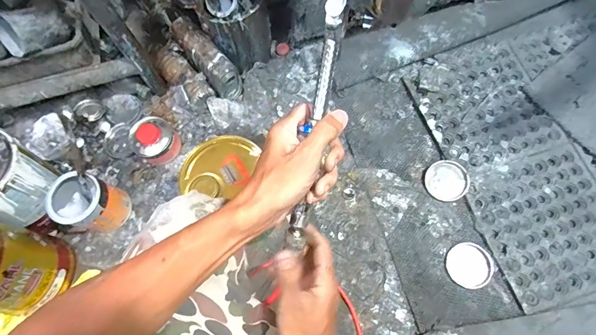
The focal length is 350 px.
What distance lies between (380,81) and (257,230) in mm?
722

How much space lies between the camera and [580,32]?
3.128ft

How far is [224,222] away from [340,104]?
2.165ft

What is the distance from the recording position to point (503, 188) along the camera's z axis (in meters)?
0.810

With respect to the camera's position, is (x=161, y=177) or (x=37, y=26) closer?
(x=37, y=26)

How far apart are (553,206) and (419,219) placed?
0.307m

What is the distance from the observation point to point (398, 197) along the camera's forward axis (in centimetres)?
81.3

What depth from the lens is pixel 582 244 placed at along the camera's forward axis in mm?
770

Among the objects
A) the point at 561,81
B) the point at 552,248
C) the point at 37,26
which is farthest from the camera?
the point at 561,81

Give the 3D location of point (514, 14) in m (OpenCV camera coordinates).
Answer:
(0.609, -0.430, 0.973)

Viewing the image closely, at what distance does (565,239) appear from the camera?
77.4 cm

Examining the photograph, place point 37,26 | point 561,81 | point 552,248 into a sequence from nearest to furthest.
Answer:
point 37,26 → point 552,248 → point 561,81

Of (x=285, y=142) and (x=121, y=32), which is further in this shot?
(x=121, y=32)

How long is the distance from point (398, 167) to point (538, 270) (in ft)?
1.205

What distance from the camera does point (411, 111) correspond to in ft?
2.940

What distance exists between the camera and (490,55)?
36.89 inches

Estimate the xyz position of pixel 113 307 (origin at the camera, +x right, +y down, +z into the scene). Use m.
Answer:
(-0.156, 0.119, 0.294)

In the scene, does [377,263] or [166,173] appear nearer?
[377,263]

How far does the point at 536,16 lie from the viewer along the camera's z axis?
0.976 metres

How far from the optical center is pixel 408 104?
903 millimetres

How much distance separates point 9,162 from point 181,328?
21.39 inches

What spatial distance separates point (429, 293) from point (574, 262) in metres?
0.327

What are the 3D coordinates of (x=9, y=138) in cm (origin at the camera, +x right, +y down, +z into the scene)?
(-56.5, -5.7, 67.8)
